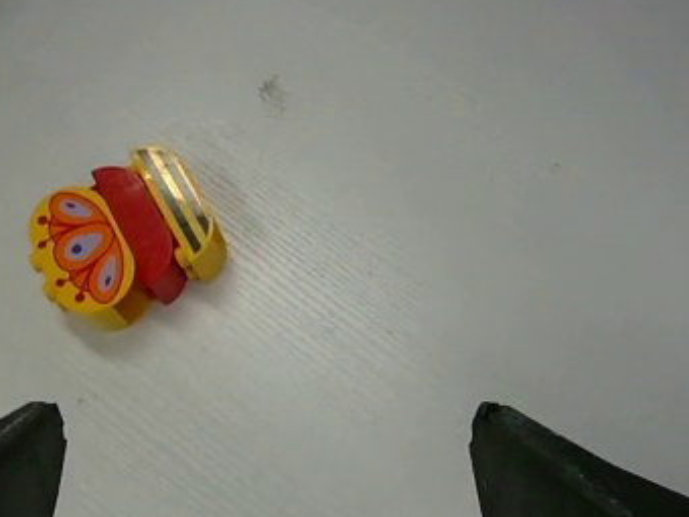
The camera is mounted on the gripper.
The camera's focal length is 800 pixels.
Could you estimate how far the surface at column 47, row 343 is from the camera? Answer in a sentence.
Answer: I'd estimate 359mm.
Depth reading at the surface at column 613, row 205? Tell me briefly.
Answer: Approximately 377mm.
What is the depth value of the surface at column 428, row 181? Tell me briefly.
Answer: Somewhere near 383mm.
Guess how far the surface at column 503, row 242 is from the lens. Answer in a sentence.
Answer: Its depth is about 372mm.
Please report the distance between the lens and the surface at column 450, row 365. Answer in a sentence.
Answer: It's roughly 352mm from the lens.
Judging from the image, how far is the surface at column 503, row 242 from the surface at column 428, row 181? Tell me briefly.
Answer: Roughly 45mm in a straight line.
